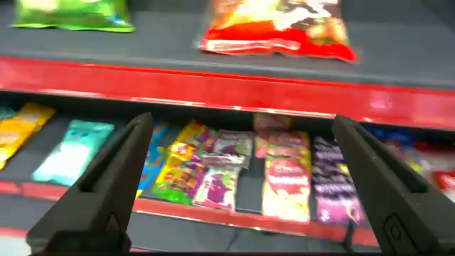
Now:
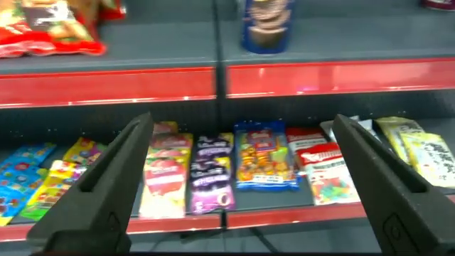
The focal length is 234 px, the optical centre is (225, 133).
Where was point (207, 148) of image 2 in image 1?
[326, 151]
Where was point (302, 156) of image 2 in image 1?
[442, 178]
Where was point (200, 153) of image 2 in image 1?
[319, 156]
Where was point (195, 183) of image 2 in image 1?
[318, 189]
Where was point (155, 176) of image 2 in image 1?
[278, 175]
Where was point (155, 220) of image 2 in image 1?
[278, 221]
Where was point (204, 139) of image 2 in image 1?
[321, 140]
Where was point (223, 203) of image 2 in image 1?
[352, 216]
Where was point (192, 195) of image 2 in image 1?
[316, 201]
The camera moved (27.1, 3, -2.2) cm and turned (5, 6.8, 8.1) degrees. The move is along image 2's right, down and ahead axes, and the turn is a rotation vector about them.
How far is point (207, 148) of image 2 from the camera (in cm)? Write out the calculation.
Match in image 1: (326, 151)
Lens distortion: small
Without the rotation = (326, 151) rotated by (-5, -6.8, -8.1) degrees = (298, 158)
Shift in x = 298 - 207 = 91 px
Pixels from centre = 298 - 225 = 73 px
Depth = (focal length · move right - pixels from centre · move ahead) / shift = (234 · 27.1 - 73 · (-2.2)) / 91 = (6341.4 - (-160.6)) / 91 = 6502 / 91 = 71.5 cm
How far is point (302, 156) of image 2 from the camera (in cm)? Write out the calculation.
Match in image 1: (442, 178)
Lens distortion: small
Without the rotation = (442, 178) rotated by (-5, -6.8, -8.1) degrees = (403, 167)
Shift in x = 403 - 302 = 101 px
Pixels from centre = 403 - 225 = 178 px
Depth = (focal length · move right - pixels from centre · move ahead) / shift = (234 · 27.1 - 178 · (-2.2)) / 101 = (6341.4 - (-391.6)) / 101 = 6733 / 101 = 66.7 cm
